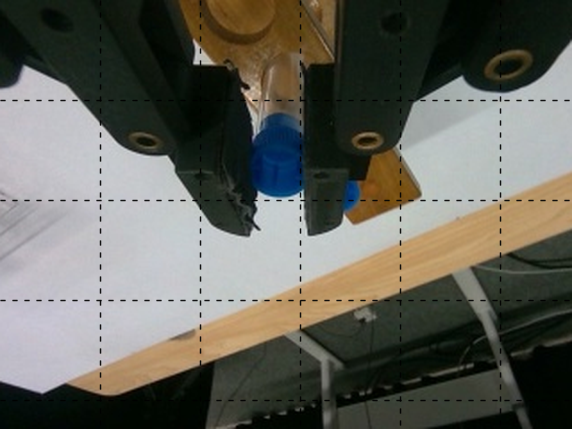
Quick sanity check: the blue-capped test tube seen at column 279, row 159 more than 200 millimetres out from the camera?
No.
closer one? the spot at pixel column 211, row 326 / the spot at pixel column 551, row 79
The spot at pixel column 551, row 79.
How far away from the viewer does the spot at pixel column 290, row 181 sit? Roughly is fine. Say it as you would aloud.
Ninety-three millimetres.
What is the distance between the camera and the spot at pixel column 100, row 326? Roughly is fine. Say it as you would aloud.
Four hundred thirty-one millimetres.
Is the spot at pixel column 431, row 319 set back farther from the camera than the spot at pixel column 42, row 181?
Yes.
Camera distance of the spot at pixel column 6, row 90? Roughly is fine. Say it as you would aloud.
Two hundred thirty-eight millimetres.
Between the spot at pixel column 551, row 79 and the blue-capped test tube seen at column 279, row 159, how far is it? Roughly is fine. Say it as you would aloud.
Two hundred eleven millimetres.
